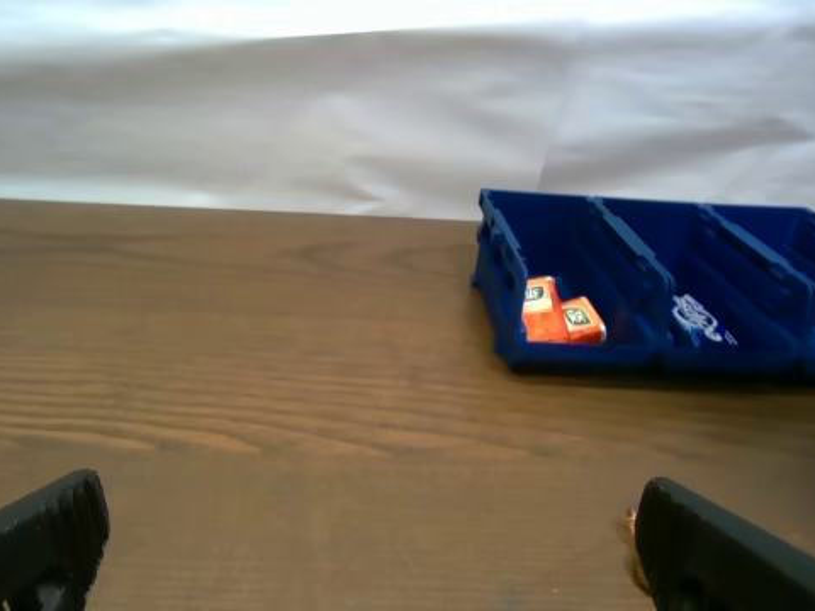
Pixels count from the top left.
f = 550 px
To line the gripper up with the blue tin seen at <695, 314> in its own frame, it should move 0.243 meters right and 0.124 meters down.
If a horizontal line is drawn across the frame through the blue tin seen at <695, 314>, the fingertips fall below it.
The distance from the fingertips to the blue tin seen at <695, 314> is 0.426 meters.
